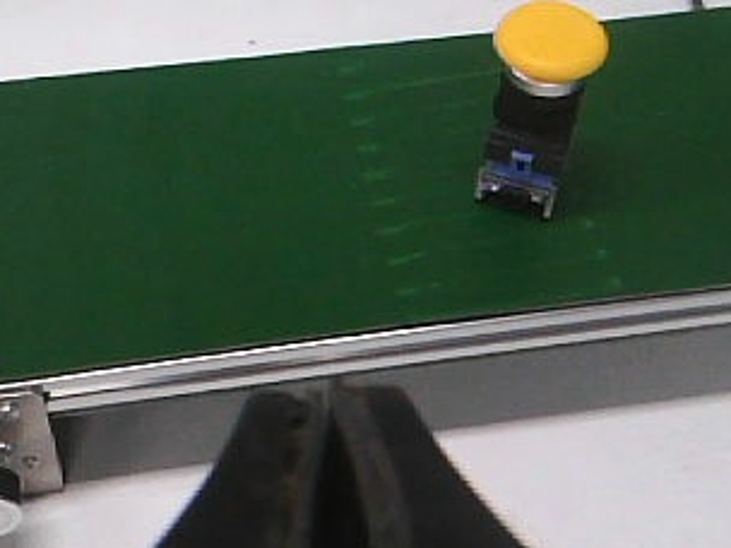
Taking depth into account, the spot at (474,517) and the spot at (306,8) are 0.551 metres apart.
The camera's distance to the spot at (239,455) comes out to 0.103 metres.
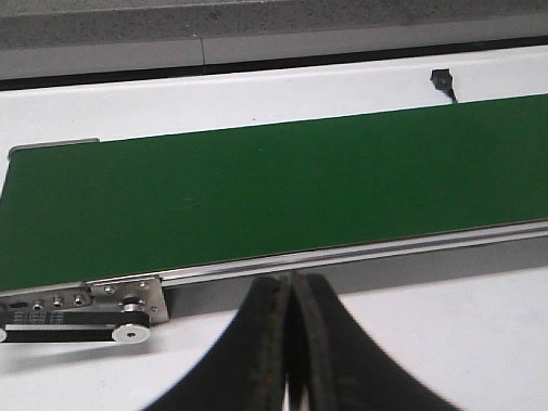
Taking depth into account, the spot at (524,105) and the spot at (398,295) are 0.222 metres apart.
The camera's distance to the spot at (502,400) comes out to 0.399 metres.
